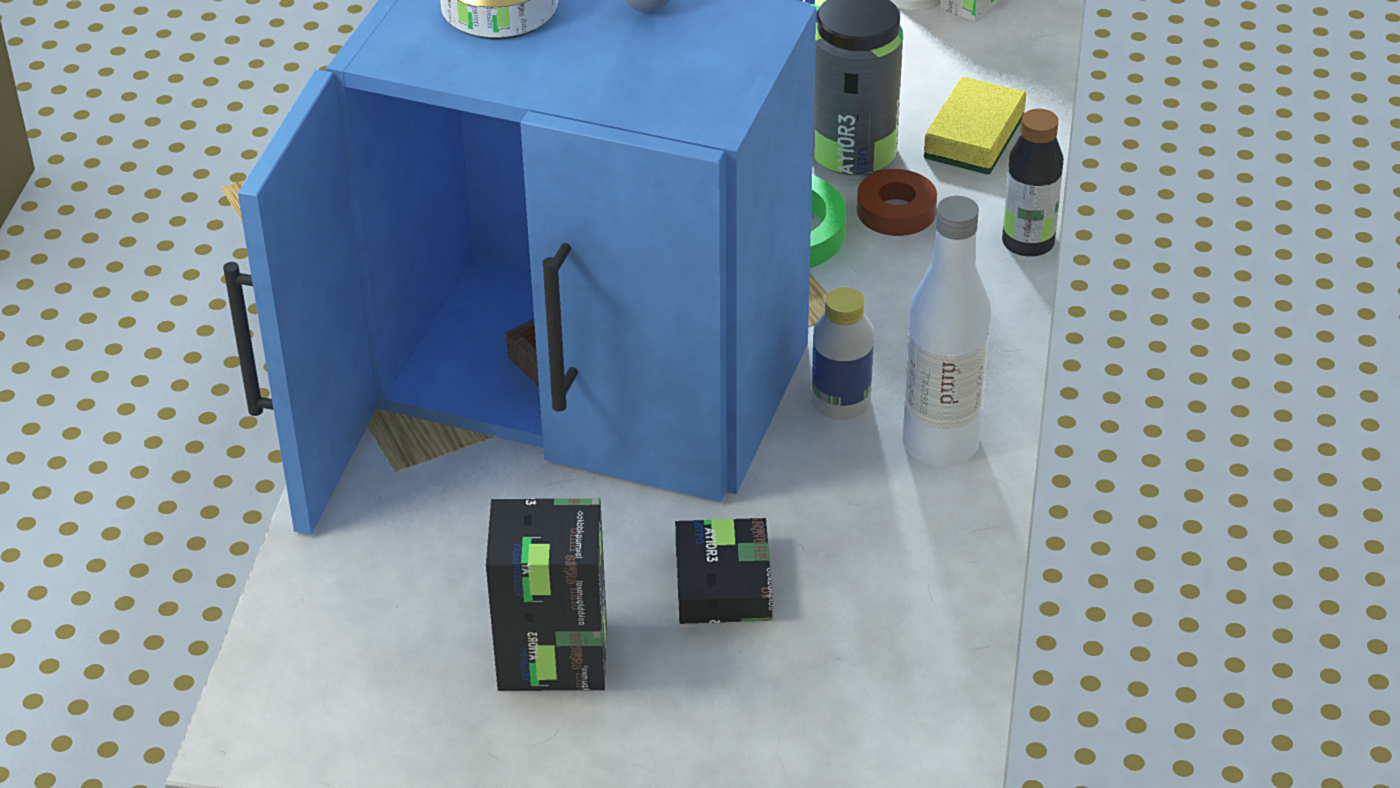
The jar at pixel (857,85) lies at roughly 220 centimeters from the camera.
Taking depth into account, the bottle at pixel (1033,186) and the jar at pixel (857,85) are 18 centimeters apart.
The box at pixel (723,571) has a depth from the camera of 189 centimeters.
